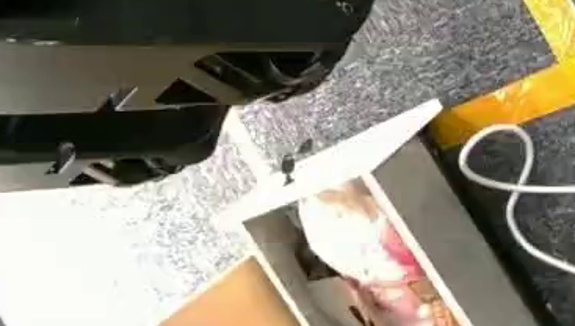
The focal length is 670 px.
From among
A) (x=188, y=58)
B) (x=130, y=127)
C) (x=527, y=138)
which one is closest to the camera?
(x=188, y=58)

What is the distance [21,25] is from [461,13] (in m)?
0.602

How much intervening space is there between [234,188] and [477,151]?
58.3cm

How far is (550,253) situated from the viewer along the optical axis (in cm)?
81.5

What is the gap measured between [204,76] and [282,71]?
3.9 cm

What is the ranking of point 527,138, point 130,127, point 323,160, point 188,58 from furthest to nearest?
point 323,160 > point 527,138 > point 130,127 > point 188,58

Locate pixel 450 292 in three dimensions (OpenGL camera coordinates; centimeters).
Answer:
(18.6, -14.6, -79.0)

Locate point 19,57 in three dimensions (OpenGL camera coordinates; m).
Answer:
(-0.100, 0.039, -0.245)

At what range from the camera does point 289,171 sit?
0.934 meters

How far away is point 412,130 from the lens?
0.804 metres

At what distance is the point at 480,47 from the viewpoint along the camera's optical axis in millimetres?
748

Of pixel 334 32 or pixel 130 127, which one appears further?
pixel 130 127

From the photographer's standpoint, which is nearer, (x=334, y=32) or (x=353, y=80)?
(x=334, y=32)

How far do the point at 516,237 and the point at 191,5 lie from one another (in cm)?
65.3

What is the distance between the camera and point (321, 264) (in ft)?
3.402

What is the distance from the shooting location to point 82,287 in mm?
2282

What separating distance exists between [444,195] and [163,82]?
0.580 m

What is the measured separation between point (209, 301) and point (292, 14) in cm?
83.3

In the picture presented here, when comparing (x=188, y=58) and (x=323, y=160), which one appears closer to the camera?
(x=188, y=58)

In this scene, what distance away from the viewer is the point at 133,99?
32.4cm

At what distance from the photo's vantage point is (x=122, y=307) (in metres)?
2.106

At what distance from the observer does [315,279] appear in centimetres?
105.5

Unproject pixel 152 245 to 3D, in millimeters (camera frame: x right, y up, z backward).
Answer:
(-339, -203, -1713)
